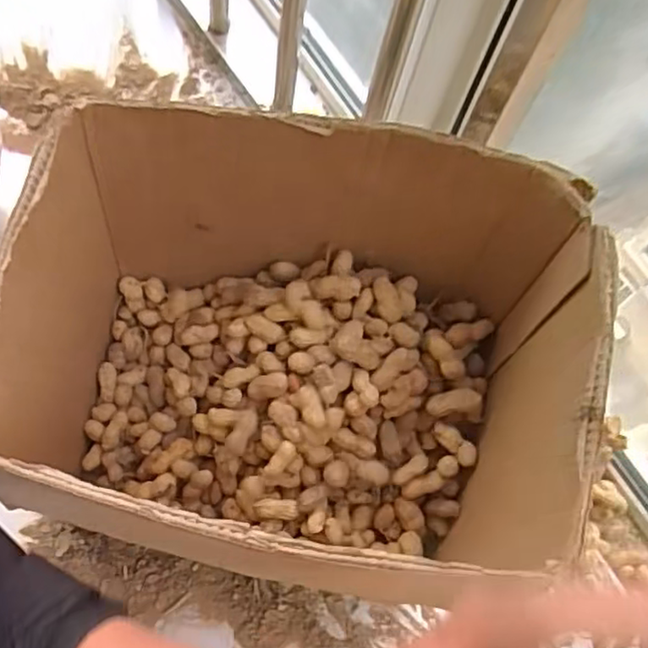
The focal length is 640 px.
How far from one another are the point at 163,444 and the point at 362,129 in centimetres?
26.9

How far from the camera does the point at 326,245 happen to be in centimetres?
49.9

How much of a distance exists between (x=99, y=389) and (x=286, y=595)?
0.796 ft

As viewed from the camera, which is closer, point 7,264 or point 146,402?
point 7,264

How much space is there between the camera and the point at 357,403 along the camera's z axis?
469mm

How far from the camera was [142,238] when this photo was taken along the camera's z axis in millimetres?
509

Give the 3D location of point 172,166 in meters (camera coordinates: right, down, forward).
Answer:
(-0.102, -0.095, 0.442)

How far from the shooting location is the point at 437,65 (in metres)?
0.589

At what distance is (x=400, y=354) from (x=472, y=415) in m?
0.081

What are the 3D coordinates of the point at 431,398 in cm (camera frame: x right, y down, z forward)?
(7.7, 6.2, 50.1)

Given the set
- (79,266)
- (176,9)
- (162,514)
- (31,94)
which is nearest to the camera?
(162,514)

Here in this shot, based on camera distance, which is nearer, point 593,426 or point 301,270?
point 593,426

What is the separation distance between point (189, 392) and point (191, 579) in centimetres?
16.9

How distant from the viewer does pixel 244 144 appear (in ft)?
1.385

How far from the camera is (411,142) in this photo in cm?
41.9

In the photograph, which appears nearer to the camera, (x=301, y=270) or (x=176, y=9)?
(x=301, y=270)

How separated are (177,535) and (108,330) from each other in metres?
0.286

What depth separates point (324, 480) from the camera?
474mm

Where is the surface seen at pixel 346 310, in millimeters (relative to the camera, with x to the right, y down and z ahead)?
(12, -3, 489)

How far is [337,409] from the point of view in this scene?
0.464 meters

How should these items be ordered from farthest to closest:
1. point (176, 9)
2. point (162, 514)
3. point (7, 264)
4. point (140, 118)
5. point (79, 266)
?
point (176, 9) → point (79, 266) → point (140, 118) → point (7, 264) → point (162, 514)

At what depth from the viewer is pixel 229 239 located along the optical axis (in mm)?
500

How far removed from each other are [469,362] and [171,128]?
268 millimetres
